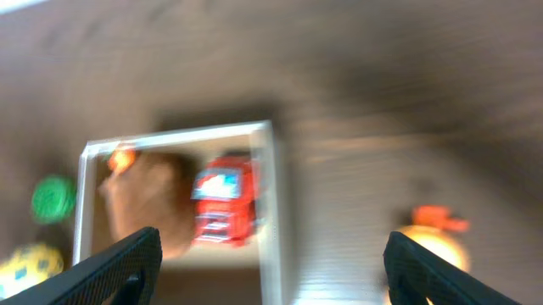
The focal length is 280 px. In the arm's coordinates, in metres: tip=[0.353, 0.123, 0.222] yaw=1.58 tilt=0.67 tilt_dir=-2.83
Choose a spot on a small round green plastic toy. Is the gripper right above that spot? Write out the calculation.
Small round green plastic toy: at (53, 197)
Spot straight below the gripper: (315, 223)
Offset right in the image ~ -0.353 m
Offset up in the image ~ 0.027 m
Image right, in the arm's axes = (cos(yaw), sin(yaw)) = (cos(1.58), sin(1.58)) = (-0.009, 1.000)
Image up, in the arm's axes = (-sin(yaw), cos(yaw)) = (-1.000, -0.009)
Move = offset right * image right + offset up * image up = -0.353 * (-0.009, 1.000) + 0.027 * (-1.000, -0.009) = (-0.024, -0.353) m
Target = tip + move = (0.353, 0.123) + (-0.024, -0.353) = (0.329, -0.230) m
Distance to move = sqrt((-0.024)**2 + (-0.353)**2) = 0.354 m
Lined up (within 0.02 m)? 0.354 >= 0.02, so no
